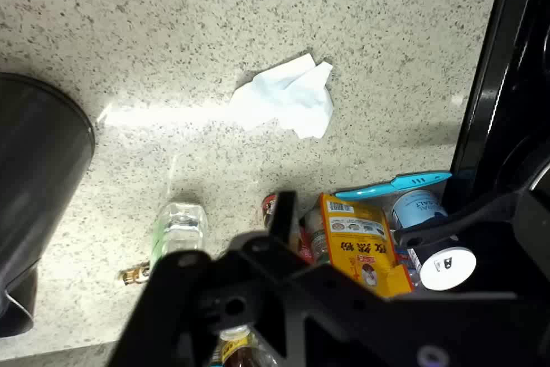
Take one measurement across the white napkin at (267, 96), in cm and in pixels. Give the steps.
Actual size ≈ 12.4 cm
Edge pixels: (232, 97), (329, 96)
Size in the image = √((329 − 232)² + (97 − 96)²) = 97 px
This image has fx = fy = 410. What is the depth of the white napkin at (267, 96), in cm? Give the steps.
Depth = focal length × actual size / size in the image = 410 × 12.4 / 97 = 52.4 cm
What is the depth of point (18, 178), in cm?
36.7
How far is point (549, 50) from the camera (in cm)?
52.4
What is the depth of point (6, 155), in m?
0.370
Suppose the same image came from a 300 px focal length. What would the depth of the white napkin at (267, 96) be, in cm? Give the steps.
Depth = focal length × actual size / size in the image = 300 × 12.4 / 97 = 38.4 cm
